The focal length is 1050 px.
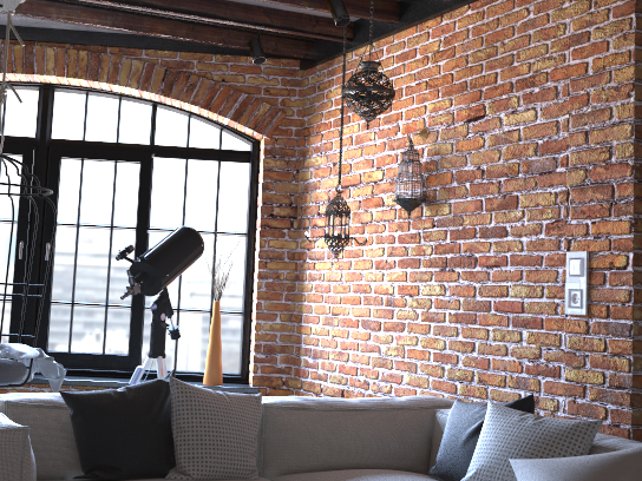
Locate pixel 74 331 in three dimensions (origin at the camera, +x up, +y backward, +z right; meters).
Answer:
(-3.83, -43.29, -10.26)

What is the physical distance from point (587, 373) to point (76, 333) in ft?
134

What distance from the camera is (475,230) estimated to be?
16.5 feet

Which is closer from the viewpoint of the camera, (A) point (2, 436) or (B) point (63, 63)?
(A) point (2, 436)

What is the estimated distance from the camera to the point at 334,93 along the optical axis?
21.0 feet

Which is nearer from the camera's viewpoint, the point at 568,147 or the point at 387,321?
the point at 568,147

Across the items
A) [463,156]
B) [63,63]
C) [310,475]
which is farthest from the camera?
[63,63]

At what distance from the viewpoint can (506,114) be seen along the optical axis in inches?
192

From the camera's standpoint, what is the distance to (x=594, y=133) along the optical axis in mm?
4352

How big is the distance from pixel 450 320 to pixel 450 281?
0.19 metres

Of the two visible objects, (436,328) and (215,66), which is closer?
(436,328)

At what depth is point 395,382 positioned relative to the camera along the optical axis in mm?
5583

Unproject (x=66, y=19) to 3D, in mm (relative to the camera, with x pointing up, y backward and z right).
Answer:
(1273, -5873, -1461)

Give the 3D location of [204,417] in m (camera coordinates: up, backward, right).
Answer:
(-0.66, -3.93, -0.44)

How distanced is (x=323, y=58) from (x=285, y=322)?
1.69 m

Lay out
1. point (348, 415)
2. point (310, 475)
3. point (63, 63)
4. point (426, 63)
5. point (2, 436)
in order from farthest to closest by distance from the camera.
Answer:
point (63, 63) > point (426, 63) > point (348, 415) > point (310, 475) > point (2, 436)

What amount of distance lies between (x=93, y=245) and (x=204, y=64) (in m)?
38.0

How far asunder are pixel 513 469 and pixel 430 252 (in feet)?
5.99

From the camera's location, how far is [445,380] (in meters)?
5.19

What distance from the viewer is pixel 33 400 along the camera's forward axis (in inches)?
155

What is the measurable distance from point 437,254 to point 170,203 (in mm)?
39573

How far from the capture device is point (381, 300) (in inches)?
227

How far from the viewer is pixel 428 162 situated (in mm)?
5434
